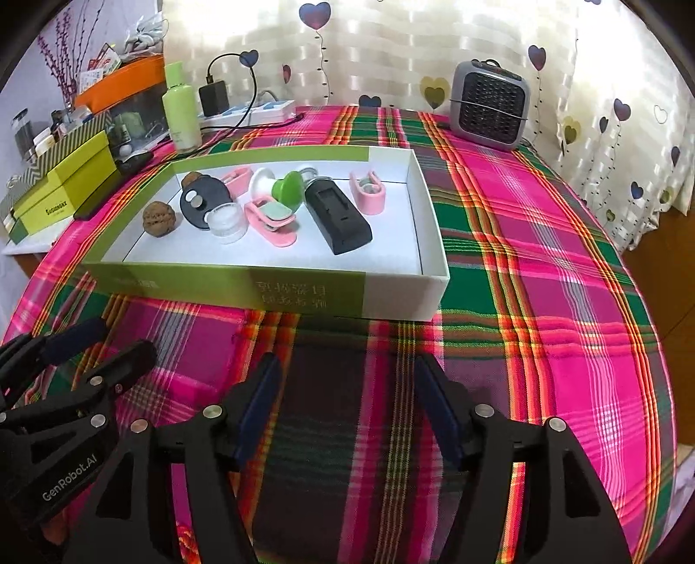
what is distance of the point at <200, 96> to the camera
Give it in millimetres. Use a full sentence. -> The z-distance from the camera to the point at <200, 96> is 336 millimeters.
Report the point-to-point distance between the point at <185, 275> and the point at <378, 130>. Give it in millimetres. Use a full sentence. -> The actual distance between the point at <185, 275> and the point at <378, 130> is close to 327 millimeters.
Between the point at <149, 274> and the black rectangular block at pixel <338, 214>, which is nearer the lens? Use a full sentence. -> Looking at the black rectangular block at pixel <338, 214> and the point at <149, 274>, the camera sits closer to the point at <149, 274>.
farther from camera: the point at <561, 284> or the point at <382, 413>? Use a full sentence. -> Comparing the point at <561, 284> with the point at <382, 413>, the object at greater depth is the point at <561, 284>.
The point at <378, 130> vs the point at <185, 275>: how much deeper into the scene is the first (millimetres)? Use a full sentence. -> How much farther the point at <378, 130> is than the point at <185, 275> from the camera: 206 millimeters.
